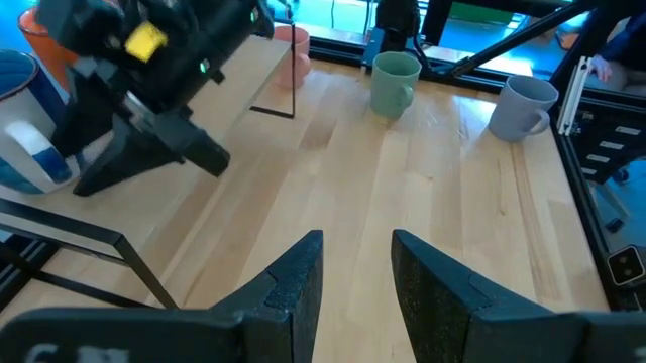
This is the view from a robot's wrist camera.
Would the hand remain short of the amber mug at pixel (57, 56) following a 120 millimeters forward move along its axis? (Y/N) Answer: Y
how much to move the arm left or right and up or down so it lines up with the amber mug at pixel (57, 56) Answer: left by 262 millimeters, up by 65 millimeters
